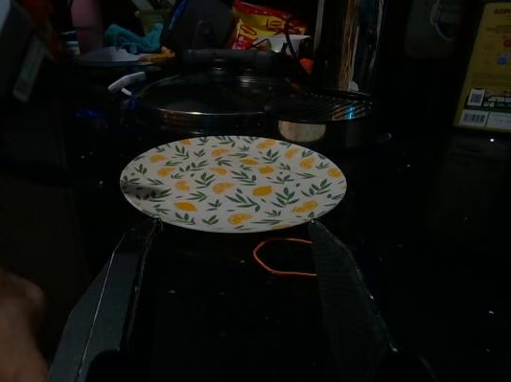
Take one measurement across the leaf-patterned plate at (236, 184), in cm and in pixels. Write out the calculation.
Physical span ≈ 18.1 cm
Edges: (121, 184), (346, 184)
Span in pixels = 346 - 121 = 225 px
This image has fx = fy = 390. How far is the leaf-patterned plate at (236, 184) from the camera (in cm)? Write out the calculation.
Distance from the camera = focal length × physical span / span in pixels = 390 × 18.1 / 225 = 31.4 cm
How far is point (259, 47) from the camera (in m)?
0.729
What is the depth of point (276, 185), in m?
0.325
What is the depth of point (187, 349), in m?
0.180
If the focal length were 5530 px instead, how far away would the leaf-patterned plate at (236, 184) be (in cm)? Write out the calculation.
Distance from the camera = focal length × physical span / span in pixels = 5530 × 18.1 / 225 = 444.9 cm
